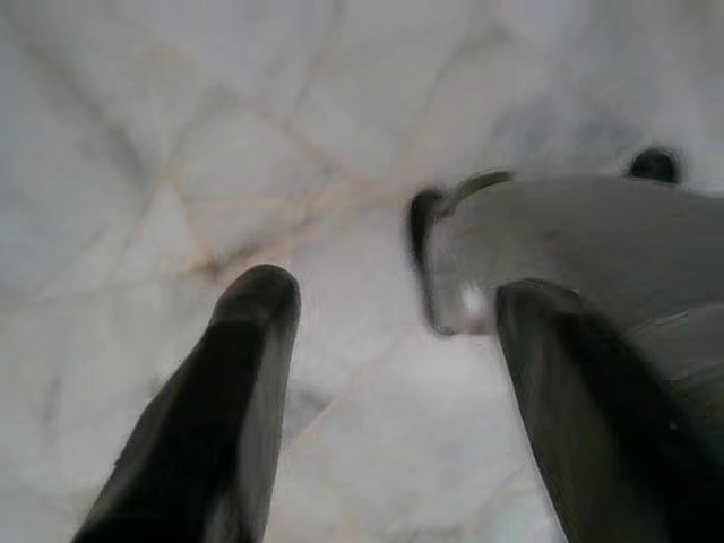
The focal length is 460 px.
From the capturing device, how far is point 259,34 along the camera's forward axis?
1.878 feet

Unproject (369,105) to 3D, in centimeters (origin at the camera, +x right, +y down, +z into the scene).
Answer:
(0.4, -21.0, 58.2)

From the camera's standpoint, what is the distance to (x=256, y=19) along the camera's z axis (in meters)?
0.569

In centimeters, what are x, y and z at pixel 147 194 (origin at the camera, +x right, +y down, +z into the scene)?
(-29.6, -10.5, 62.2)

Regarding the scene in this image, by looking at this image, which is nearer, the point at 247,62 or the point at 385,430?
the point at 247,62

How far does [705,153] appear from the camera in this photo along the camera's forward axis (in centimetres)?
57.9

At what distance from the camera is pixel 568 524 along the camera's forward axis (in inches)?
2.78

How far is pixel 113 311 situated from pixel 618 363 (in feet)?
2.363

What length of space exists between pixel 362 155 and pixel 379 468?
45.4 cm

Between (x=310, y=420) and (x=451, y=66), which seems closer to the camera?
(x=451, y=66)

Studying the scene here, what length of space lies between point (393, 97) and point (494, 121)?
0.433 feet

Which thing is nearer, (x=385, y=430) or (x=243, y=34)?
(x=243, y=34)

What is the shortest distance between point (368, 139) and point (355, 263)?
16.2cm

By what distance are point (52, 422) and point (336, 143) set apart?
626mm

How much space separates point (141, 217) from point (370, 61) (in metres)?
0.370

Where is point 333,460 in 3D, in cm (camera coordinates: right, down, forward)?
(-4.9, 28.4, 68.7)

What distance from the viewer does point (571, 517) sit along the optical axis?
2.75 inches

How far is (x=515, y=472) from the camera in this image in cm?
67.5

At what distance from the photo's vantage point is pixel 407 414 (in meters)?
0.664

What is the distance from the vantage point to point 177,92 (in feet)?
1.942

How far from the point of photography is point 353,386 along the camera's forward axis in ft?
2.163
